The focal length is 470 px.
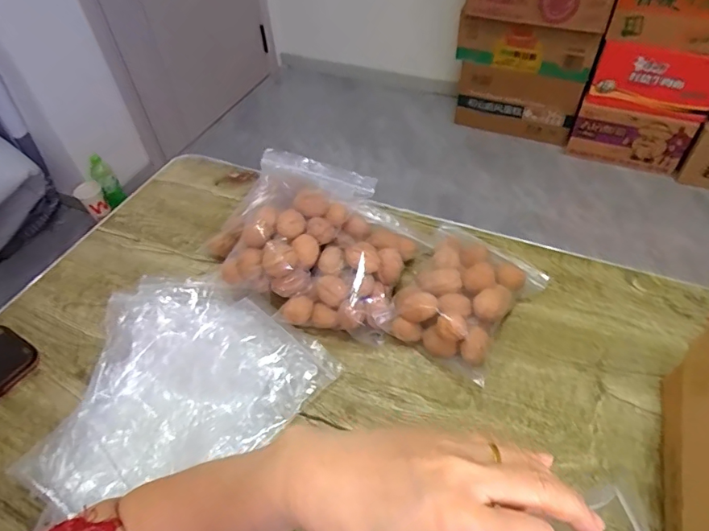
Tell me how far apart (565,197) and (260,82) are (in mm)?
1378

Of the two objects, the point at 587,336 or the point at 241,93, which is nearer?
the point at 587,336

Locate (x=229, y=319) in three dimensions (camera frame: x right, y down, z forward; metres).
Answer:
(-0.138, 0.060, 0.520)

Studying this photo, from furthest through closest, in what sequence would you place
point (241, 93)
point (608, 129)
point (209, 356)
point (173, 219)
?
point (241, 93) > point (608, 129) > point (173, 219) > point (209, 356)

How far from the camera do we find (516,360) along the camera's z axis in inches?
19.53

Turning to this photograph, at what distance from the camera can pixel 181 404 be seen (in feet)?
1.535

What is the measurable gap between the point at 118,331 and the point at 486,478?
0.423 m

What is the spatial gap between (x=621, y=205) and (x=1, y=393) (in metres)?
1.760

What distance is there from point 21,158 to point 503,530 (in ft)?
4.916

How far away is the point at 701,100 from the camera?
145.2 cm

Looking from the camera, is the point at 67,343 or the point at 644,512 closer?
the point at 644,512

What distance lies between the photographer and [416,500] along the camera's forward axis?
0.225 meters

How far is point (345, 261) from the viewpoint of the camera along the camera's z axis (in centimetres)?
53.2

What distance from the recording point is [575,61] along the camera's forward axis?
155.3cm

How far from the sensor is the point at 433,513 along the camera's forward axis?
0.724 feet

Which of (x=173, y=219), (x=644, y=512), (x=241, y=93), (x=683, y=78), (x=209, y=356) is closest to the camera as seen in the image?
(x=644, y=512)

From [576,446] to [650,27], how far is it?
146.9 cm

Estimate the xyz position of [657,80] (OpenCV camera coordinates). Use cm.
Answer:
(94.8, -58.0, 147.5)

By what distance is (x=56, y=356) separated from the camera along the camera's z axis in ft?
1.702

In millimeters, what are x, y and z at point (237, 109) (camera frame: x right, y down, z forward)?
(-534, -710, 2144)

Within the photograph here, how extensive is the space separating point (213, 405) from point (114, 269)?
0.255 metres

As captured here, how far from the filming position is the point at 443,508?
0.724 feet

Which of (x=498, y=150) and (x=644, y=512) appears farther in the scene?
(x=498, y=150)
